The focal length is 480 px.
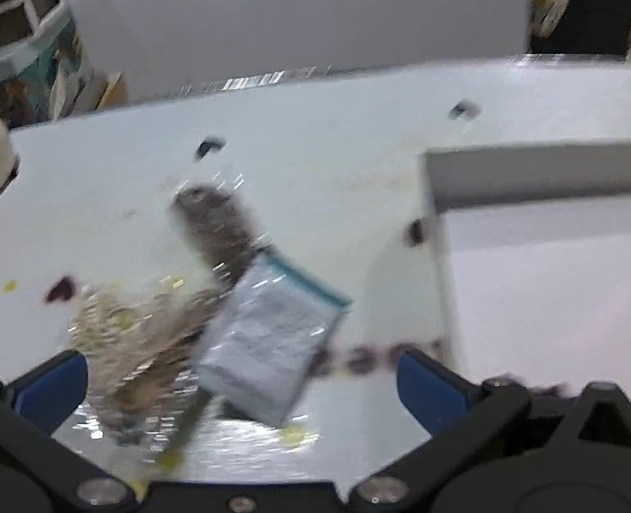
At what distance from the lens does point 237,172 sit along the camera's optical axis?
1.410 ft

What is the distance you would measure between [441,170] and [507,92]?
0.202 meters

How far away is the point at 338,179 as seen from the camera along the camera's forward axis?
0.409 metres

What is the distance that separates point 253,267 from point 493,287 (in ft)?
0.548

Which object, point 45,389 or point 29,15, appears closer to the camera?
point 45,389

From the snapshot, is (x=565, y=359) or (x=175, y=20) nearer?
(x=565, y=359)

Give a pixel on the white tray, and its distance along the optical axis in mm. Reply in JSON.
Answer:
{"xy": [570, 176], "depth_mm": 353}

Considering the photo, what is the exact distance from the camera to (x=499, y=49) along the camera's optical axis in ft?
3.685

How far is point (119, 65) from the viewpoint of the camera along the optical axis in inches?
43.71

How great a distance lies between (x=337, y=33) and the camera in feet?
3.547

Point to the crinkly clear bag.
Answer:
(133, 343)

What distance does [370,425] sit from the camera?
10.66 inches

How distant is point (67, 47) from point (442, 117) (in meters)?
0.966

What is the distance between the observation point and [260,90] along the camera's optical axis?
0.517m

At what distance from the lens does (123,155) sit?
0.472 metres

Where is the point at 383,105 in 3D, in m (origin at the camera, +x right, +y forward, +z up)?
(0.073, 0.475, 0.154)

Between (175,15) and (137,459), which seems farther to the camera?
(175,15)

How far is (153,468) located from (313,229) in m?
0.212

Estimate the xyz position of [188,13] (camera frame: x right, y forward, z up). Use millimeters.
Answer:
(-294, 1023, 590)

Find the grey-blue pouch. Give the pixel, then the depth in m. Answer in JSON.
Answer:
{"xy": [268, 350], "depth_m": 0.288}
